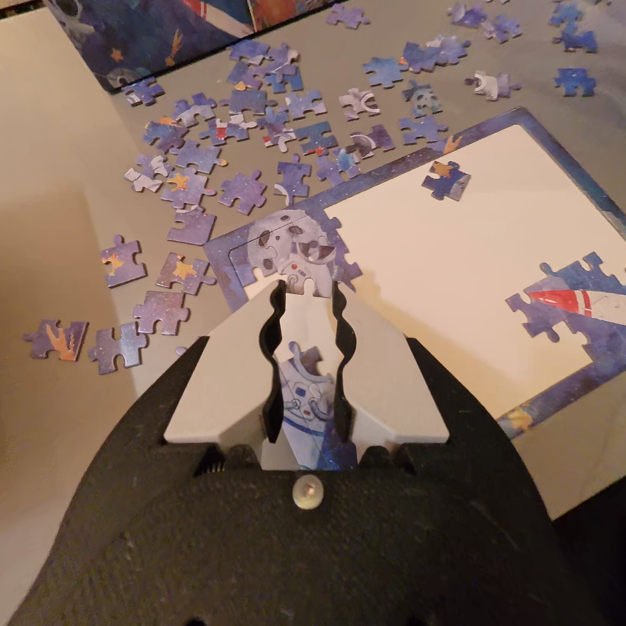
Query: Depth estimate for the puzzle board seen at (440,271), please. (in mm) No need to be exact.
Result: 193mm
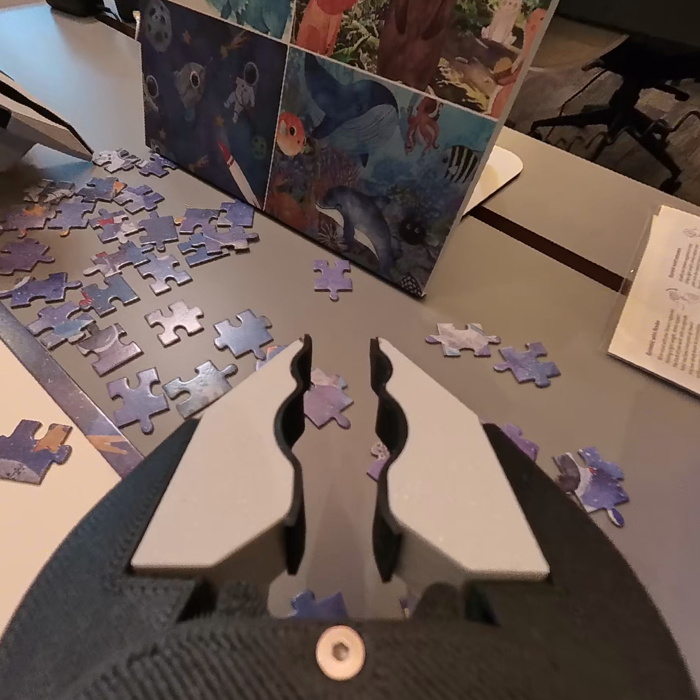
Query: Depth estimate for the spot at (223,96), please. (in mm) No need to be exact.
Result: 316mm
